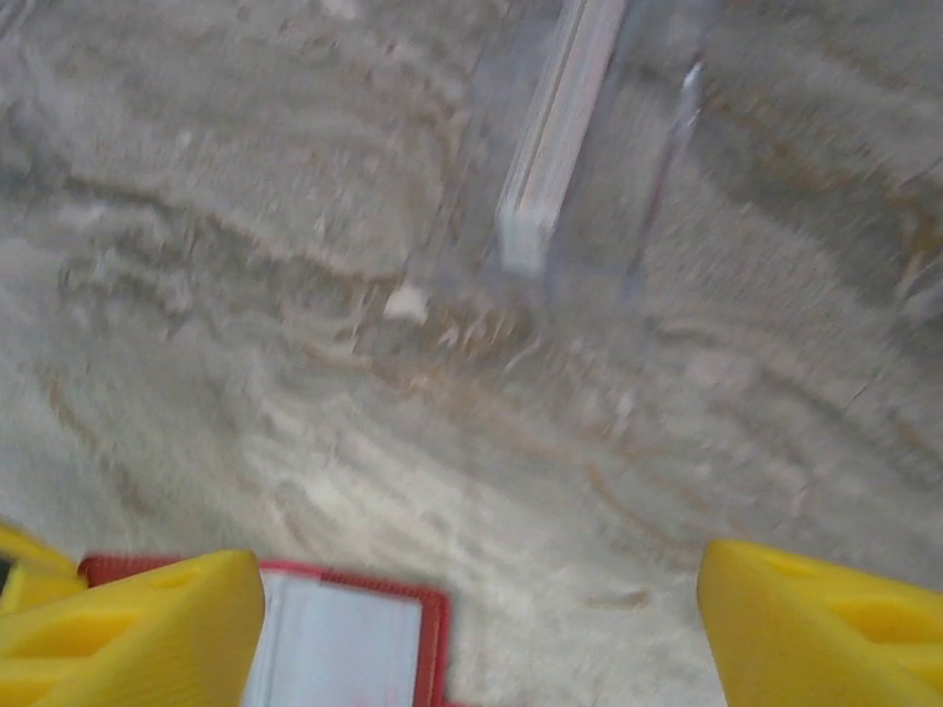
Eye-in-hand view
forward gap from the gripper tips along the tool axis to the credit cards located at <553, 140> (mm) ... 169
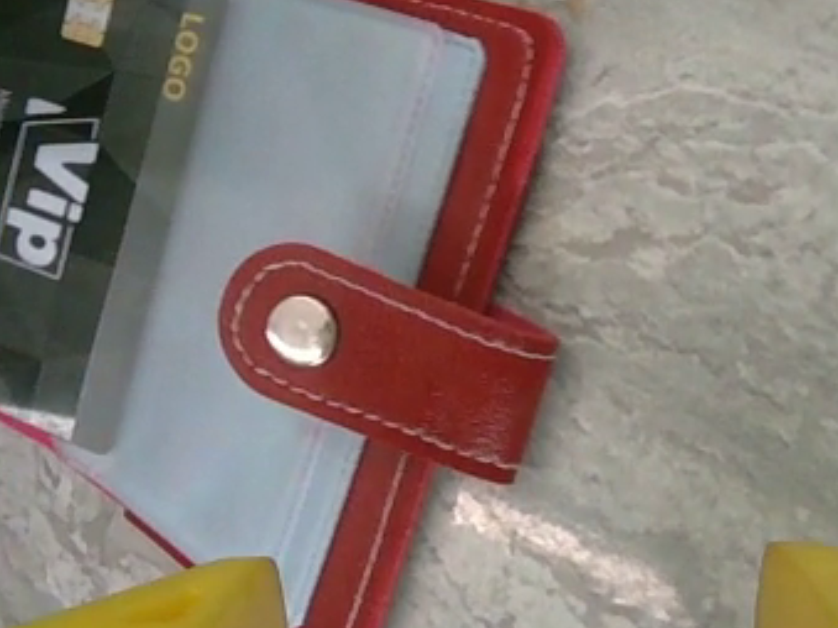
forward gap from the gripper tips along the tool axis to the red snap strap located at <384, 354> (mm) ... 40
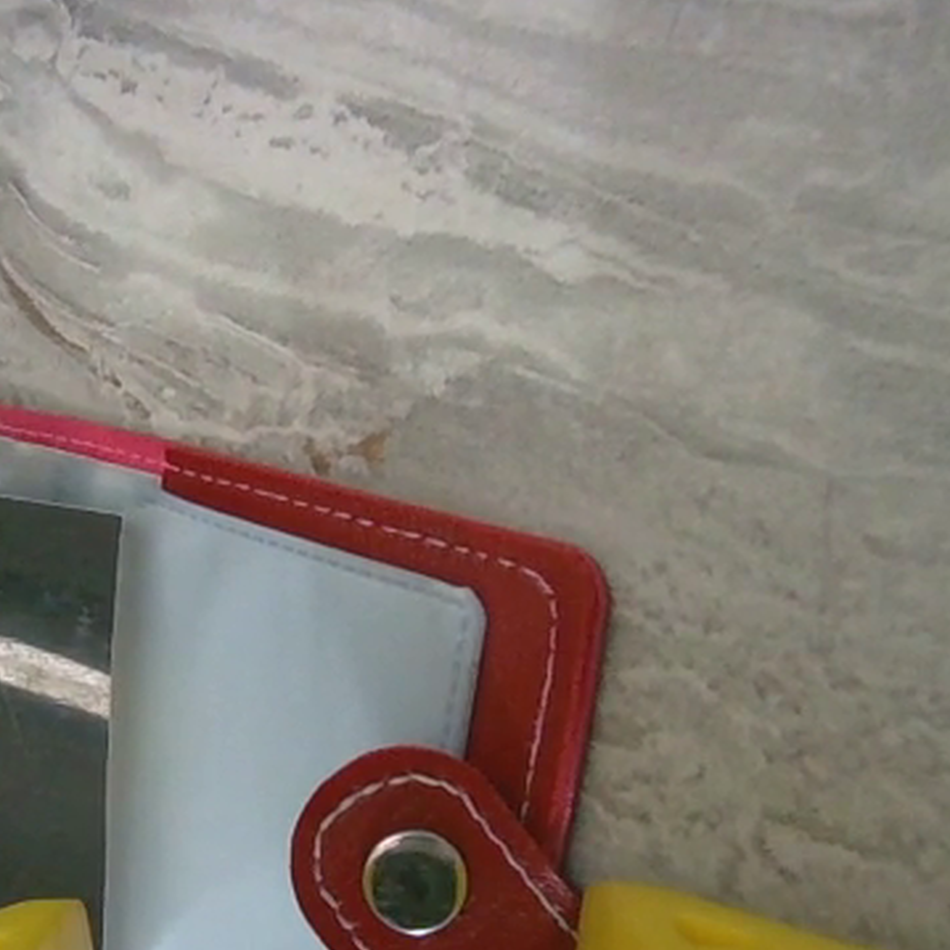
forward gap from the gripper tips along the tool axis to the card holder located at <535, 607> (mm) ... 16
